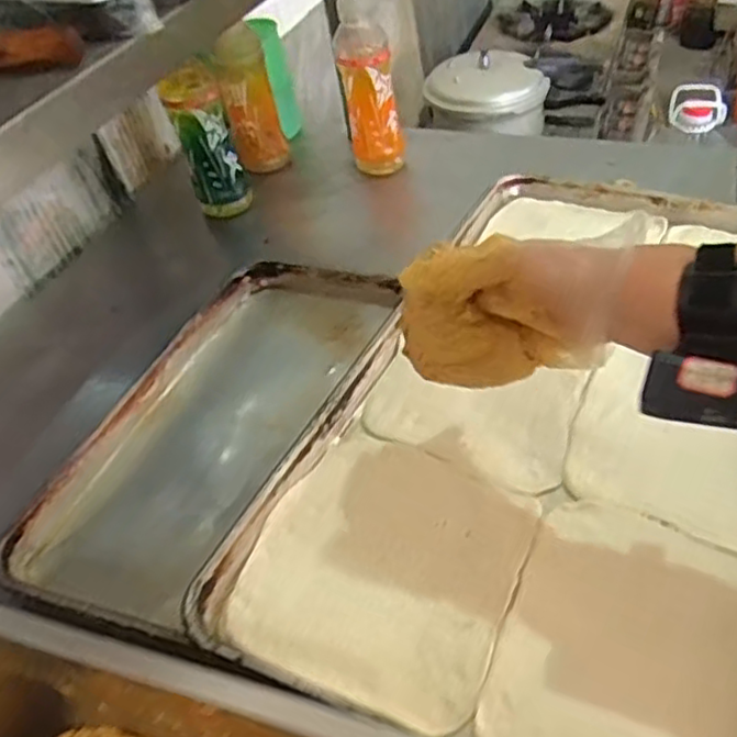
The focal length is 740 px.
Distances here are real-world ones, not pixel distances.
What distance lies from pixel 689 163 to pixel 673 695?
88.1 cm

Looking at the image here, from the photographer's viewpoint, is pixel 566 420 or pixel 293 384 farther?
pixel 293 384

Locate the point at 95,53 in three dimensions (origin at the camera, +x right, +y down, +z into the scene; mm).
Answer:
(-214, -252, 633)

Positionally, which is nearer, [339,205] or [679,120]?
[339,205]

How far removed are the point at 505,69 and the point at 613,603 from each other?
1443 millimetres

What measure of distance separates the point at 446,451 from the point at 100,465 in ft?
0.982

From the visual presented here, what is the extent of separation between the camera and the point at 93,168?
1034 mm

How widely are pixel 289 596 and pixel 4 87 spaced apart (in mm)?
427

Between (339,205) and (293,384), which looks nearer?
(293,384)

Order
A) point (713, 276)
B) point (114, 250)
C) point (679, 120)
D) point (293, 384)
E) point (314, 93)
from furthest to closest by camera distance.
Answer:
point (679, 120), point (314, 93), point (114, 250), point (293, 384), point (713, 276)

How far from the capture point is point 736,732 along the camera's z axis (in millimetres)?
397

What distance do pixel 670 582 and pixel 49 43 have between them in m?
0.601

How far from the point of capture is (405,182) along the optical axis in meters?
1.044

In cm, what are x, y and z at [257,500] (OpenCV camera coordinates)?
(-7.8, 9.8, 55.7)

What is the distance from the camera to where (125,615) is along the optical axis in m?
0.537

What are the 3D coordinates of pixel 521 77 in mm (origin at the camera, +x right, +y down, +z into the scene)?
(343, -644, 1609)

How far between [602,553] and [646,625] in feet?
0.193

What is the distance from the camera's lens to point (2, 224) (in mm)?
931

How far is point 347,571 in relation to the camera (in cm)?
51.9

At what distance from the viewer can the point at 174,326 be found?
94.8cm

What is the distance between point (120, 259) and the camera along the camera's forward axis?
98.8cm

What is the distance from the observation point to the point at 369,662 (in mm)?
463

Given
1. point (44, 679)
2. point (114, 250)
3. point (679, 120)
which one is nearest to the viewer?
point (44, 679)
